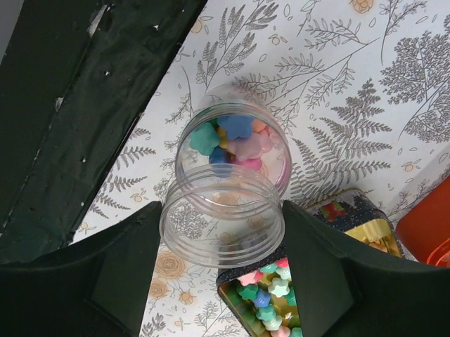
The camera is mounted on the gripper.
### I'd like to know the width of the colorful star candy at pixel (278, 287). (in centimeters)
2.1 cm

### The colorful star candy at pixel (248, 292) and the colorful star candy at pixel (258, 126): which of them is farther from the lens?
the colorful star candy at pixel (248, 292)

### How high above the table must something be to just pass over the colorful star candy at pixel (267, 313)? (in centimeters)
2.2 cm

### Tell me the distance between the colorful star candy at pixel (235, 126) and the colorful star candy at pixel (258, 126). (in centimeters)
1.6 cm

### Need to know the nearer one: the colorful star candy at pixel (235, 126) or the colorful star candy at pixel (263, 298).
the colorful star candy at pixel (235, 126)

